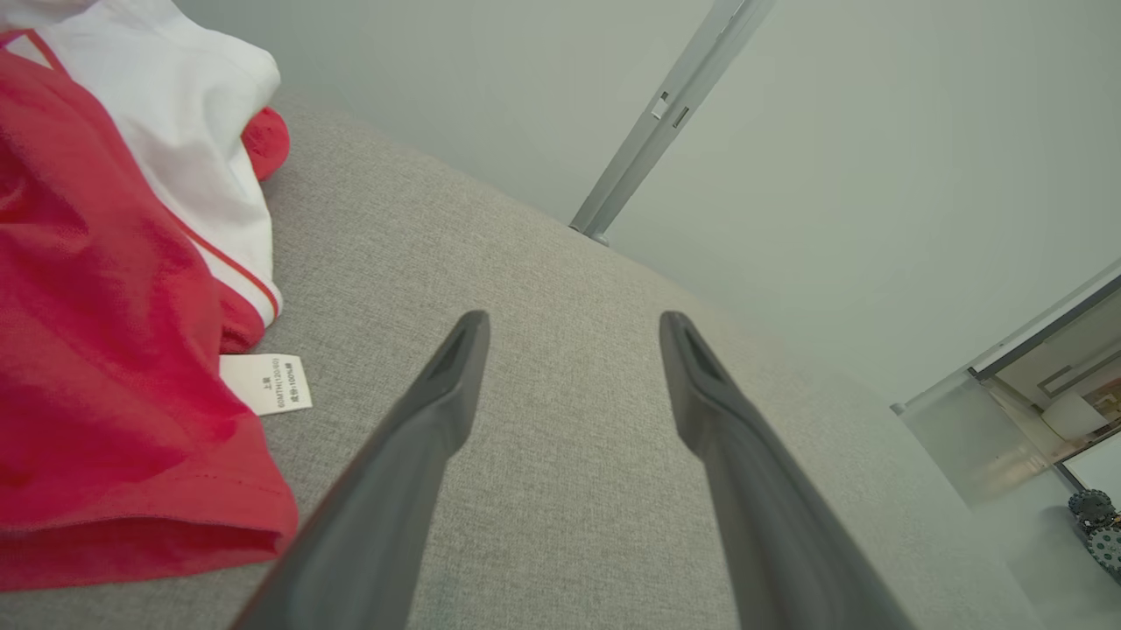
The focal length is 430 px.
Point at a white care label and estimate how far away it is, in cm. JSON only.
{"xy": [266, 384], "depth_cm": 16.3}
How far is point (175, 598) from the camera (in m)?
0.12
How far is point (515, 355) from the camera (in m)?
0.25
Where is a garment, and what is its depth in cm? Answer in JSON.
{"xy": [106, 350], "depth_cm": 12.3}
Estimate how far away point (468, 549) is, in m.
0.17
